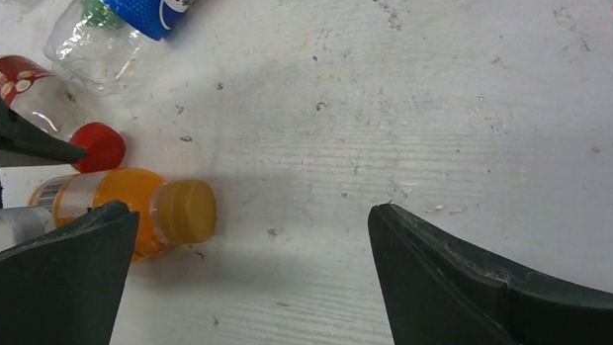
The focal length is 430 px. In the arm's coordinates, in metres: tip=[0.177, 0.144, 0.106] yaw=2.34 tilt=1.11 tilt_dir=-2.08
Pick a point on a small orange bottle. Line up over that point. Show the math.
Small orange bottle: at (173, 205)
Where the gripper would land: (349, 214)
Gap right in the picture ~ -0.093 m
Gap up in the picture ~ 0.006 m
Picture right, in the arm's axes = (cos(yaw), sin(yaw)) = (cos(2.34), sin(2.34)) = (-0.696, 0.718)
Picture up, in the arm's axes = (-sin(yaw), cos(yaw)) = (-0.718, -0.696)
Move = gap right * picture right + gap up * picture up = -0.093 * (-0.696, 0.718) + 0.006 * (-0.718, -0.696) = (0.060, -0.071) m
Target = tip + move = (0.177, 0.144) + (0.060, -0.071) = (0.237, 0.073) m
Length of the move = sqrt(0.060**2 + (-0.071)**2) = 0.093 m
Lined up before the move (within 0.02 m)? 0.093 >= 0.02, so no
